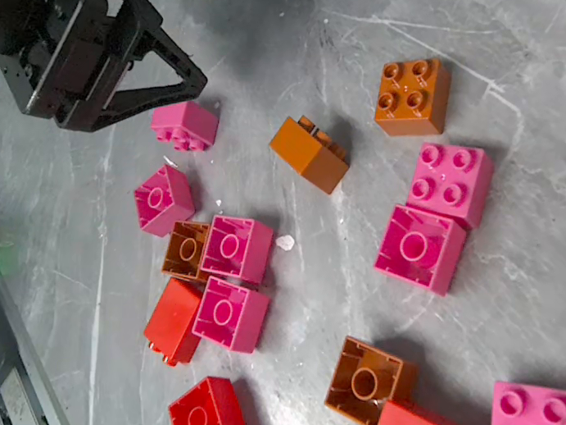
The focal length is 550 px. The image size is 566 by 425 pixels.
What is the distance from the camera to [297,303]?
1.006 ft

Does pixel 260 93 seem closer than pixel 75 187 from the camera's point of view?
Yes

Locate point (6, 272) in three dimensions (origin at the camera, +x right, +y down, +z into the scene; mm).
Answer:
(-237, 49, 482)

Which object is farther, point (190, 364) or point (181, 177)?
point (181, 177)

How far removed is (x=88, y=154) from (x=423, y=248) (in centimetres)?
31.2

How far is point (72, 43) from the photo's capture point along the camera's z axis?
0.26 m

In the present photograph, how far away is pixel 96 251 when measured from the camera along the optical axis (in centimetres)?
42.0

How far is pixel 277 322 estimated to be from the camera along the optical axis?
0.31 meters

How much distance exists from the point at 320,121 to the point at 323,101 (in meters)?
0.01

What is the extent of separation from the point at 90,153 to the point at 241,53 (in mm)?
159

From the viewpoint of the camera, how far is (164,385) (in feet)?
1.13

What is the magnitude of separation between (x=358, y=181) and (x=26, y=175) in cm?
34.1

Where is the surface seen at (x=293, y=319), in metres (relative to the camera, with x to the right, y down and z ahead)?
(0.007, 0.055, 0.305)

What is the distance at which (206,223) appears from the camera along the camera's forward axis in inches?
13.23

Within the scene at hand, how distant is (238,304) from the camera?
0.31 meters

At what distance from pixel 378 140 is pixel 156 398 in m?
0.20

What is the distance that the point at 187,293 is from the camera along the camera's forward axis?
333 mm

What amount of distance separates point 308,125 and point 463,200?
0.10 meters

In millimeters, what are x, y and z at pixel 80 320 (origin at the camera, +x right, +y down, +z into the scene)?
(-147, 74, 407)

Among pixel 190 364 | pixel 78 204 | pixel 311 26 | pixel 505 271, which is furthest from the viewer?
pixel 78 204

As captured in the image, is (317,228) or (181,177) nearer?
(317,228)

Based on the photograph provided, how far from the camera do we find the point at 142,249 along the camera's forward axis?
1.285ft

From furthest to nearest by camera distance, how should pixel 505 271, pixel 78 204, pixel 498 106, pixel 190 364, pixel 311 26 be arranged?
1. pixel 78 204
2. pixel 311 26
3. pixel 190 364
4. pixel 498 106
5. pixel 505 271
